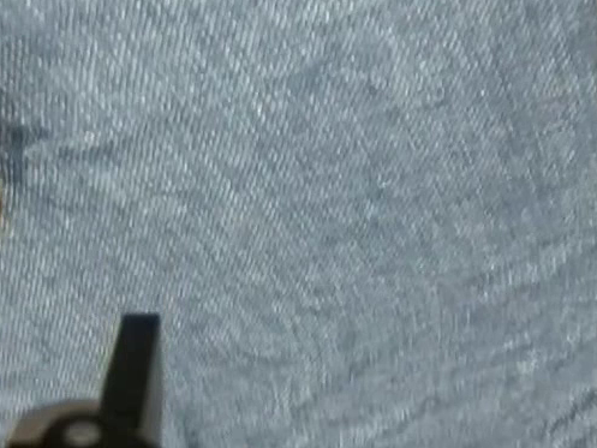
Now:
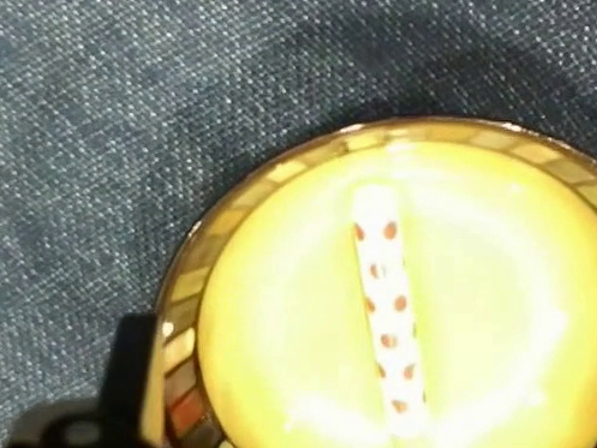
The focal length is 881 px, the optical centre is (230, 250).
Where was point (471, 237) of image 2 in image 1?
out of view
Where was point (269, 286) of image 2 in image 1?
out of view
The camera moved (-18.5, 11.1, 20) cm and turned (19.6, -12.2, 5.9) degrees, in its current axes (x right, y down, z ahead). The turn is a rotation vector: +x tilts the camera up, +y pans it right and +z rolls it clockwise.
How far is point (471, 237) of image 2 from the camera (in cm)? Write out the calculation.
Match in image 1: out of view, so can't triangulate
Depth by eye ≈ 34.1 cm
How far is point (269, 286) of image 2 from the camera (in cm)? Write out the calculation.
Match in image 1: out of view, so can't triangulate
Depth by eye ≈ 35.0 cm
